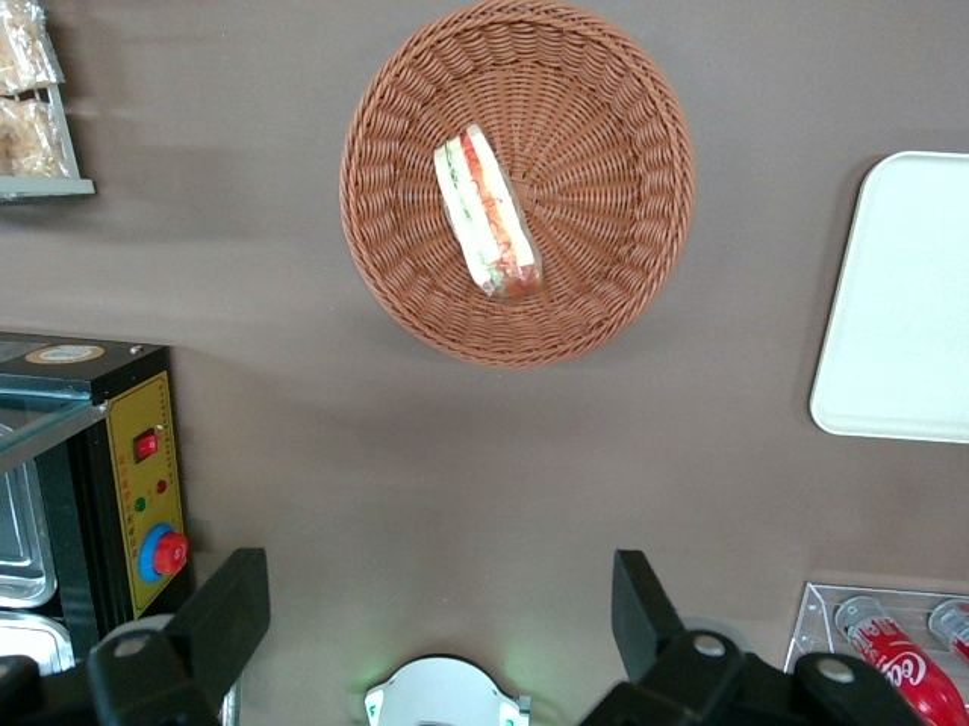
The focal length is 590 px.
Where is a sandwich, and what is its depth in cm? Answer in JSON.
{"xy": [486, 212], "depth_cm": 45.4}
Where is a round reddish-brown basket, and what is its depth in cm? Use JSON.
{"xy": [606, 153], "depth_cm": 51.3}
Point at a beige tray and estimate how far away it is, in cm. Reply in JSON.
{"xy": [901, 303], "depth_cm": 54.5}
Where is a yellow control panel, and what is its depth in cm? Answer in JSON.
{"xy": [144, 484], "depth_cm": 56.5}
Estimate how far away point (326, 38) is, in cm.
50.8
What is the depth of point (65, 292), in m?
0.590
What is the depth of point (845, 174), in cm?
51.6
